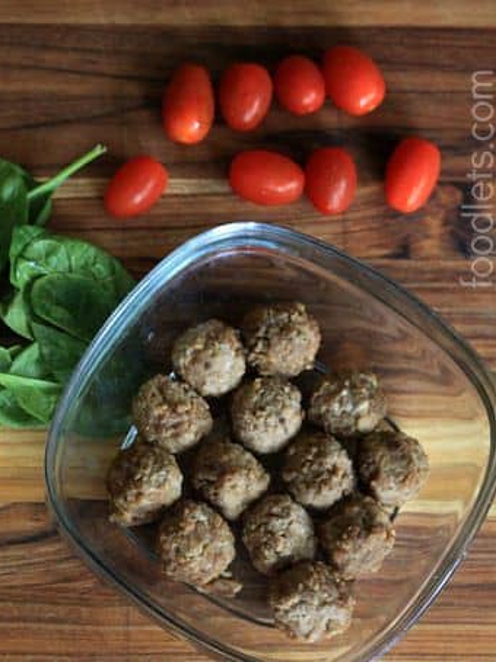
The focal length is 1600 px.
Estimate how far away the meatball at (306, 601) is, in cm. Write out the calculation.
Endpoints: (269, 601), (355, 601)
Actual size ≈ 3.2 cm
Size in the image = 355 - 269 = 86 px
Depth = focal length * actual size / size in the image = 1600 * 3.2 / 86 = 59.5 cm
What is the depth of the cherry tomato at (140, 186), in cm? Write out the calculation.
Endpoints: (106, 186), (167, 186)
Actual size ≈ 2.4 cm
Size in the image = 167 - 106 = 61 px
Depth = focal length * actual size / size in the image = 1600 * 2.4 / 61 = 63.0 cm
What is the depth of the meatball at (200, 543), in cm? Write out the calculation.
Endpoints: (196, 500), (196, 588)
Actual size ≈ 3.2 cm
Size in the image = 588 - 500 = 88 px
Depth = focal length * actual size / size in the image = 1600 * 3.2 / 88 = 58.2 cm
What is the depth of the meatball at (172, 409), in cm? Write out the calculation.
Endpoints: (138, 389), (208, 433)
Actual size ≈ 3.1 cm
Size in the image = sqrt((208 - 138)^2 + (433 - 389)^2) = 83 px
Depth = focal length * actual size / size in the image = 1600 * 3.1 / 83 = 59.8 cm
